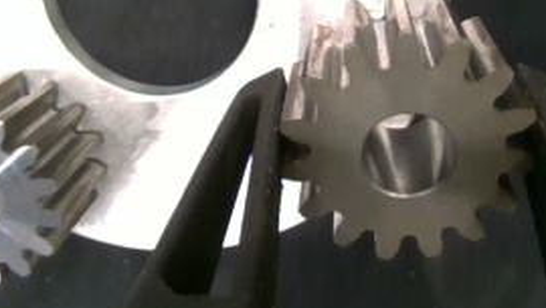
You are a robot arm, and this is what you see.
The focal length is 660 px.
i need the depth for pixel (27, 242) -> 5.9 inches.
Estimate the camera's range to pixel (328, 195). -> 4.2 inches.
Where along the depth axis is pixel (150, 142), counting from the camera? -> 6.6 inches.
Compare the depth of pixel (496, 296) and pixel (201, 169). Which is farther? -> Pixel (496, 296).
